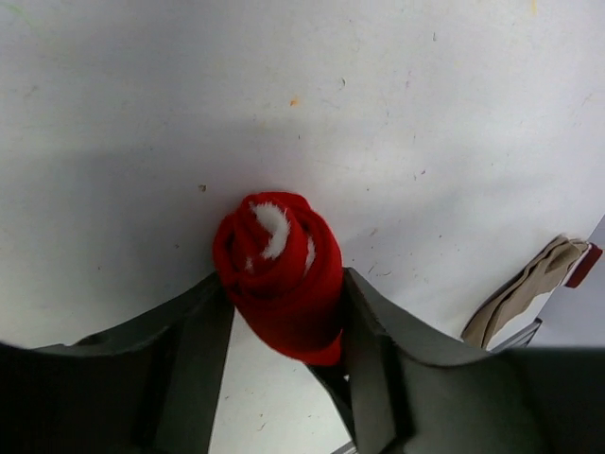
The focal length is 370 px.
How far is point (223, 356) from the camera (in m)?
0.128
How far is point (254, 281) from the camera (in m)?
0.119
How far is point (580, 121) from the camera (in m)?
0.288
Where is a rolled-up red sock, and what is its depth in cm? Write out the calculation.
Position in the image: (279, 260)
Edges: (219, 279), (342, 279)
Size in pixels = 342 − 219 = 123 px
True size ≈ 4.3 cm
Depth = focal length × true size / size in pixels = 370 × 4.3 / 123 = 12.9 cm
